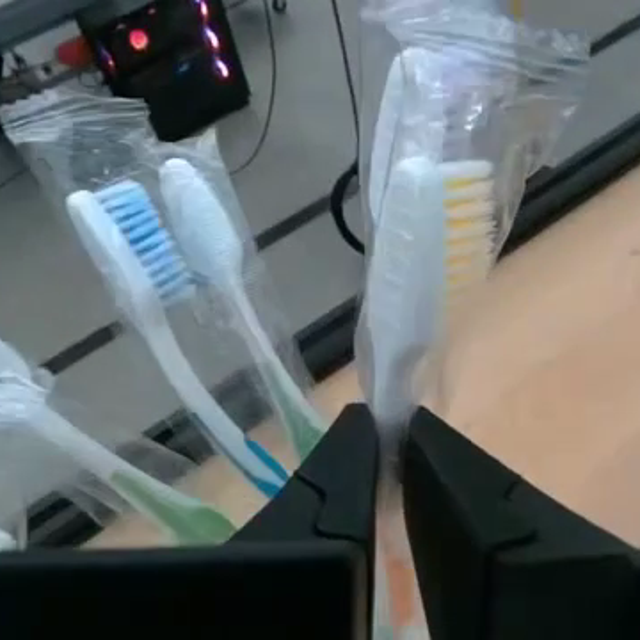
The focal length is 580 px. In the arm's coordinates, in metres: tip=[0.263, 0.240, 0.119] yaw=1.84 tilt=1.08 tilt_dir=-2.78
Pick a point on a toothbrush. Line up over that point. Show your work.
Toothbrush: at (208, 239)
Going straight down, the gripper lands at: (429, 618)
Gap right in the image ≈ -0.037 m
Gap up in the image ≈ 0.047 m
Image right, in the arm's axes = (cos(yaw), sin(yaw)) = (cos(1.84), sin(1.84)) = (-0.266, 0.964)
Image up, in the arm's axes = (-sin(yaw), cos(yaw)) = (-0.964, -0.266)
Move = gap right · image right + gap up · image up = -0.037 · (-0.266, 0.964) + 0.047 · (-0.964, -0.266) = (-0.035, -0.048) m
Target = tip + move = (0.263, 0.240) + (-0.035, -0.048) = (0.228, 0.192) m
Distance to move = √((-0.035)² + (-0.048)²) = 0.059 m
Lined up to begin with (within 0.02 m)? 0.059 ≥ 0.02, so no
